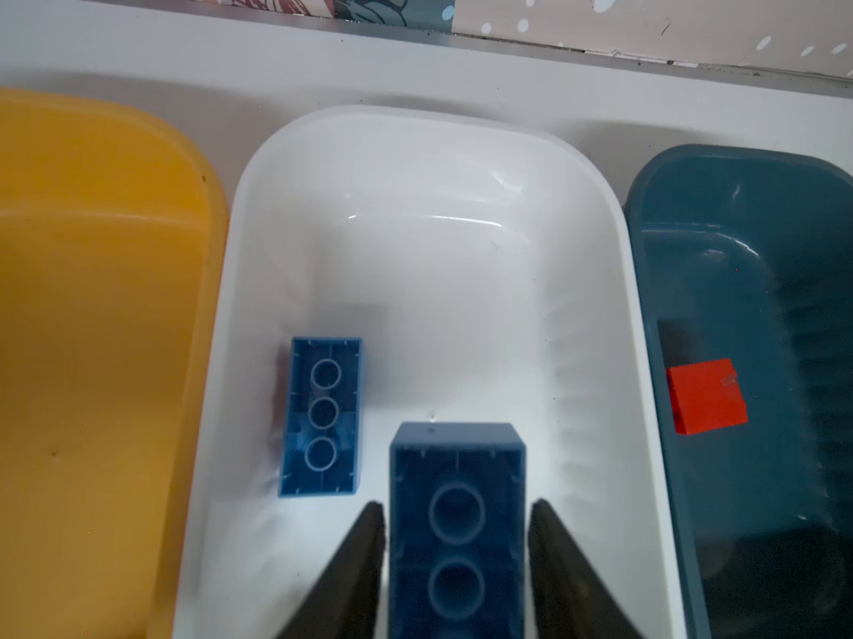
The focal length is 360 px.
the depth move for the blue lego at (454, 464) to reach the yellow container at (88, 218), relative to the camera, is farther
Along the image's vertical axis, the yellow container at (88, 218) is displaced from the blue lego at (454, 464) in this direction: up.
In the image, the sideways direction away from the yellow container at (88, 218) for the gripper is right.
